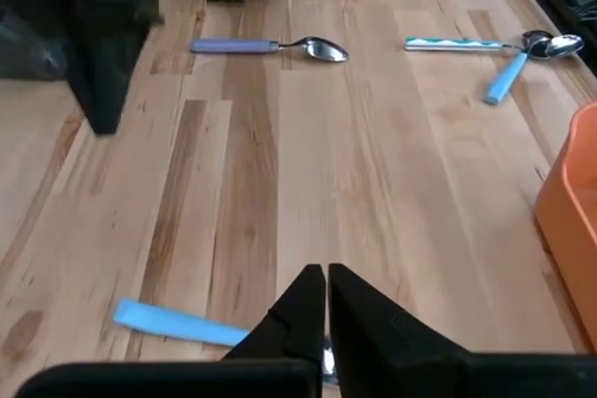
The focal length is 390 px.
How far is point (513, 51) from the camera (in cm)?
40.9
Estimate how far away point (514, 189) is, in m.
0.300
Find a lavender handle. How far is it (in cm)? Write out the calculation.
Position in the image: (204, 45)
Endpoints: (191, 45), (278, 45)
Span in pixels = 278 - 191 = 87 px
Physical span ≈ 9.2 cm
Depth = focal length × physical span / span in pixels = 390 × 9.2 / 87 = 41.2 cm
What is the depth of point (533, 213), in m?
0.287
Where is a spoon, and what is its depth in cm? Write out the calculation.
Position in the image: (321, 48)
Endpoints: (193, 40), (345, 51)
Span in pixels = √((345 - 193)² + (51 - 40)²) = 152 px
Physical span ≈ 16.4 cm
Depth = focal length × physical span / span in pixels = 390 × 16.4 / 152 = 42.1 cm
